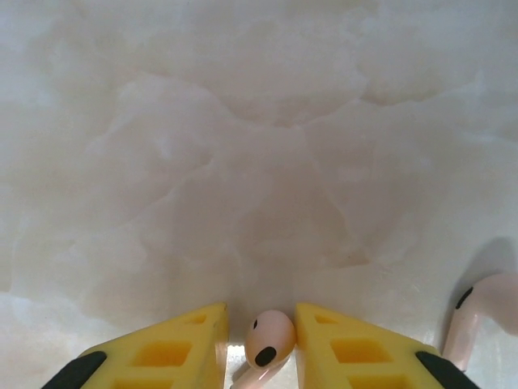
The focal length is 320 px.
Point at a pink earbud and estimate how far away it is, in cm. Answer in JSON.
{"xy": [270, 339], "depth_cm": 8.4}
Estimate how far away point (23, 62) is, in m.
0.088
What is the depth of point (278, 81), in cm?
8.4
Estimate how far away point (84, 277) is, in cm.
9.7
